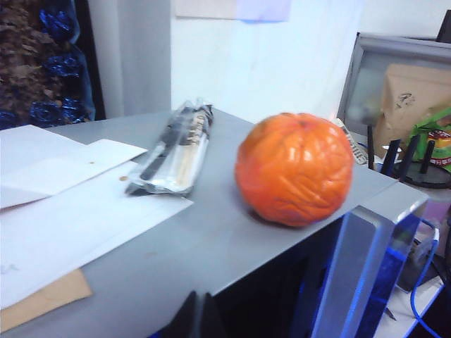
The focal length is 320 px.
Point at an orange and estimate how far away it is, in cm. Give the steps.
Location: (294, 170)
Edge pixels: (237, 157), (351, 181)
Apparent size = √((351 - 237)² + (181 - 157)²) = 116 px
Actual size ≈ 7.2 cm
Distance = focal length · actual size / apparent size = 320 · 7.2 / 116 = 19.9 cm
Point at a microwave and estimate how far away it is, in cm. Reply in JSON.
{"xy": [232, 239], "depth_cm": 19.9}
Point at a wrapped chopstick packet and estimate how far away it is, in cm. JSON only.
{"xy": [175, 144], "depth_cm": 30.6}
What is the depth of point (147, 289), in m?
0.159
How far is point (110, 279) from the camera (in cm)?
16.1
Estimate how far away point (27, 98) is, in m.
0.458
